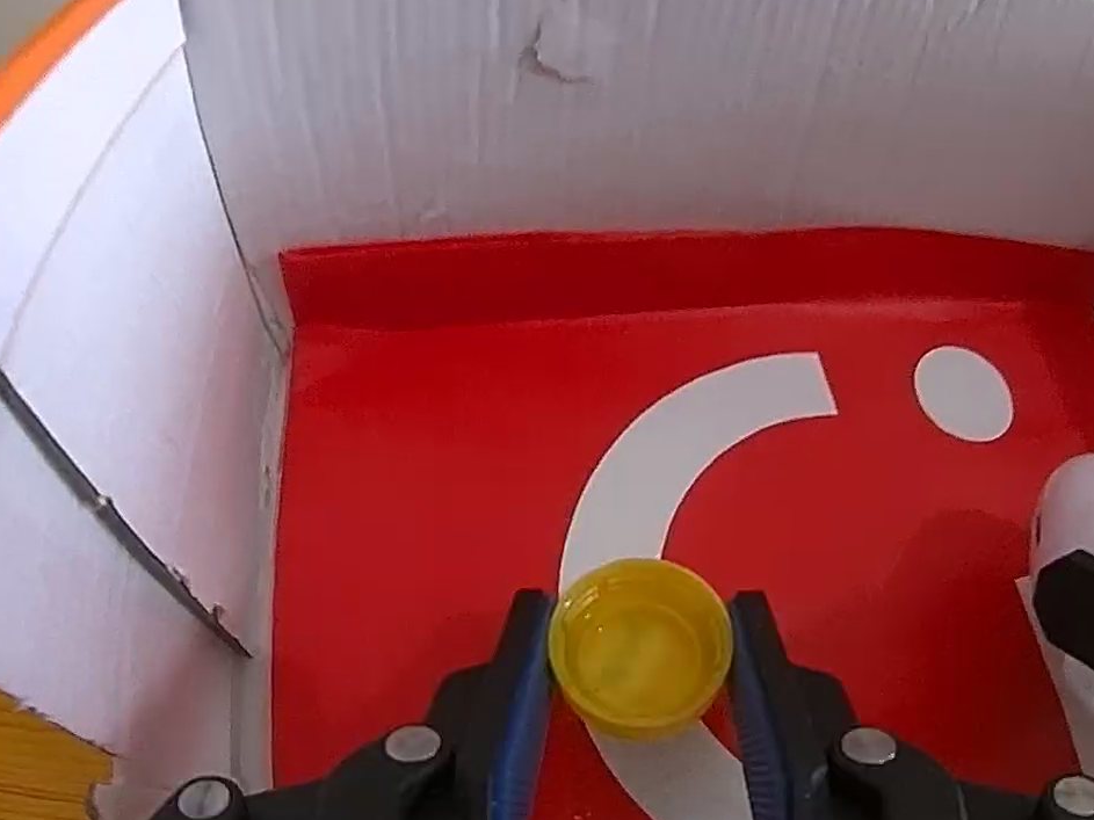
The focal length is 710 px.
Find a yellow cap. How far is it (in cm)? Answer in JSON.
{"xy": [640, 640], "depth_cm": 11.6}
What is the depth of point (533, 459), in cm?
15.8
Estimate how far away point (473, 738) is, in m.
0.080
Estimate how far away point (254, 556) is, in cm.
13.4
